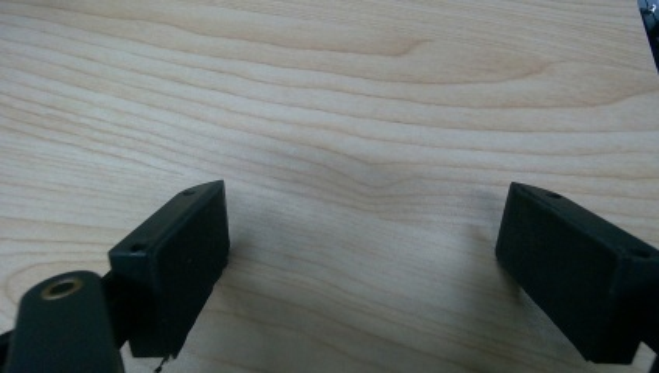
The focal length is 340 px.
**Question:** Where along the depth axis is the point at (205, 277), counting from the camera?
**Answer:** Around 0.079 metres.

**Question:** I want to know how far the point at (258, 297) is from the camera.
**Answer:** That's 0.102 metres.

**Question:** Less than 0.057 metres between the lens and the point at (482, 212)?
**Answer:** no

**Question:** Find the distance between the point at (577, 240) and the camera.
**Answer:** Its depth is about 0.068 metres.

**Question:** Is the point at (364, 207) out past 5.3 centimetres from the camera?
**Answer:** yes

